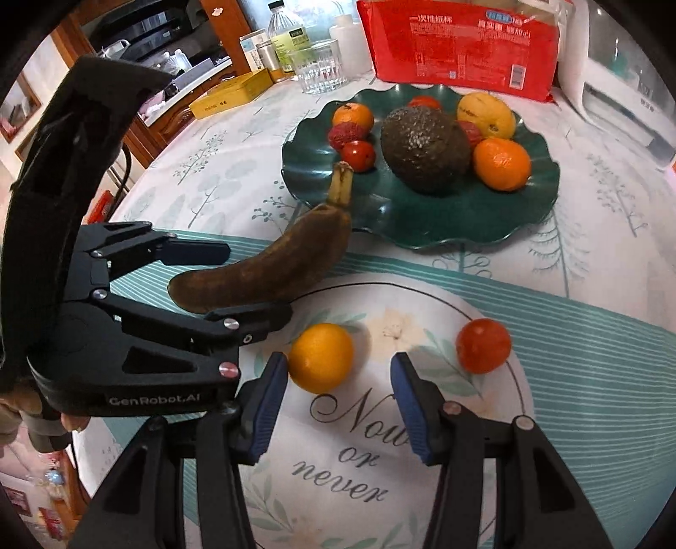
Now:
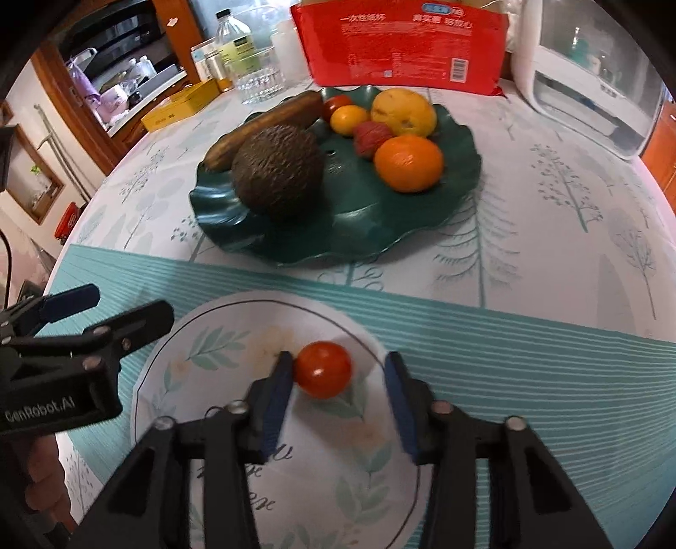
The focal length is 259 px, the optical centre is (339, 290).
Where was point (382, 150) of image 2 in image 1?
[480, 149]
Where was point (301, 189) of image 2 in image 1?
[420, 177]
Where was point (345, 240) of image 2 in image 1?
[462, 229]
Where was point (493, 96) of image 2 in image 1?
[546, 103]
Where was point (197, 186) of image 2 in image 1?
[285, 165]
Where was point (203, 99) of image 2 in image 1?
[257, 88]
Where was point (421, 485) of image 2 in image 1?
hidden
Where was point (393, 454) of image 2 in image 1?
hidden
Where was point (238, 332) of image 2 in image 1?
[351, 315]
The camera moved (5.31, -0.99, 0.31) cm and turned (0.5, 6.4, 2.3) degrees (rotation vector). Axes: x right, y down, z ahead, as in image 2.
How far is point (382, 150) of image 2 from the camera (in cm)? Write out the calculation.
Match in image 1: (480, 149)
Lens distortion: too large to triangulate
Depth by eye ≈ 15.3 cm
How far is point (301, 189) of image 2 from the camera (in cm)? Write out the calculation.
Match in image 1: (420, 177)
Lens distortion: too large to triangulate
Depth by eye ≈ 14.5 cm
